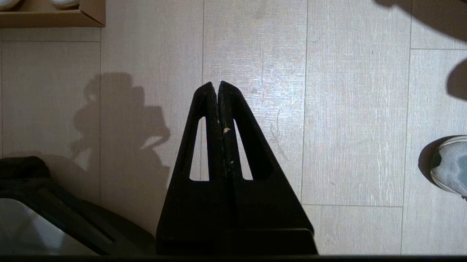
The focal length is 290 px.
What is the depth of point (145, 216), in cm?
60.0
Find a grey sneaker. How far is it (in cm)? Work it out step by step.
Pixel: (456, 167)
Edge pixels: (455, 136), (455, 193)
Size in pixels = 193 - 136 = 57 px
Actual size ≈ 10.4 cm
Depth = focal length · actual size / size in pixels = 290 · 10.4 / 57 = 52.9 cm
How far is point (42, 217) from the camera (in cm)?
35.4
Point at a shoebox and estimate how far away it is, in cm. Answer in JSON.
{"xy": [38, 19], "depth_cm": 50.2}
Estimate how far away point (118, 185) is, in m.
0.598
